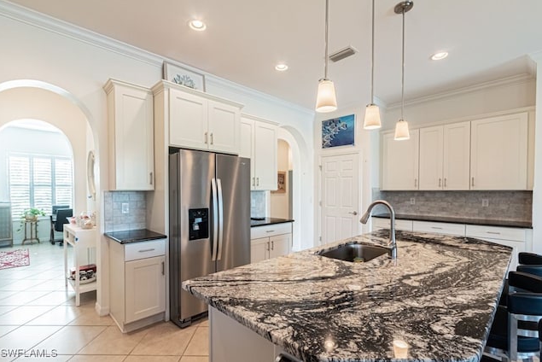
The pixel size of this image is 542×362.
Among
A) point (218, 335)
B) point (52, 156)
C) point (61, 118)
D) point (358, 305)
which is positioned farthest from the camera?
point (52, 156)

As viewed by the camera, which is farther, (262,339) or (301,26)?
(301,26)

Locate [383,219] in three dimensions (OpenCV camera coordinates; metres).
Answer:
(1.88, 0.65, 4.20)

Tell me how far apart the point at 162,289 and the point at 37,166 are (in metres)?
6.22

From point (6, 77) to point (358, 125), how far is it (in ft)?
14.9

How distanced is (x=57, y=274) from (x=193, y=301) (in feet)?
9.51

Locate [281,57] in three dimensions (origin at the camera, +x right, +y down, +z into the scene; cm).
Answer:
(12, -147, 298)

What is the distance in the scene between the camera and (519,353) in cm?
124

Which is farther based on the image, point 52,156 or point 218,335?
point 52,156

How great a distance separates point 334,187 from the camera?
191 inches

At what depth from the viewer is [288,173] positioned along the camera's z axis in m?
6.85

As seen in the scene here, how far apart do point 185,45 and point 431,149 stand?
150 inches

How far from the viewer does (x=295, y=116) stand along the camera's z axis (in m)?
4.84

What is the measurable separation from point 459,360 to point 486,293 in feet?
2.06

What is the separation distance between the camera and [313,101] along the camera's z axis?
452cm

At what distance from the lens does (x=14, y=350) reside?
2.09 meters

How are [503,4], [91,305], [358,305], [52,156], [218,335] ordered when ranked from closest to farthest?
[358,305] → [218,335] → [503,4] → [91,305] → [52,156]

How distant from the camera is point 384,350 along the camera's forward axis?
0.70 metres

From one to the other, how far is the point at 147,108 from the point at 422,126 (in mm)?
4035

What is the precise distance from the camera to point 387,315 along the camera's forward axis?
35.5 inches

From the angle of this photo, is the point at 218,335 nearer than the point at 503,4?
Yes

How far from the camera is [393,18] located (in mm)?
2264

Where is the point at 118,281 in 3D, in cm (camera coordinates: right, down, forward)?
(-151, 99, 247)
